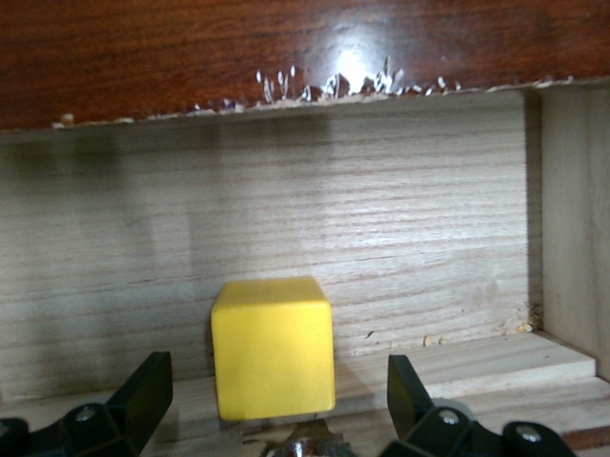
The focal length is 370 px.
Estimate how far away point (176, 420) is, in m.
0.170
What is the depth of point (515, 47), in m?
0.115
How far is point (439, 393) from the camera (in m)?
0.177
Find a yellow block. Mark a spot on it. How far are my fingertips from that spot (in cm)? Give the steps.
Where the fingertips would meet: pixel (283, 364), depth ≈ 16.4 cm
Yellow block: pixel (272, 324), depth ≈ 15.4 cm
Ahead = object depth − fingertip depth = 15.4 − 16.4 = -1.0 cm
Right of the fingertips ≈ -0.4 cm
Down from the fingertips ≈ -2.0 cm
Total distance = √(ahead² + right² + down²) = √((-1.0)² + (-0.4)² + (-2.0)²) = 2.3 cm
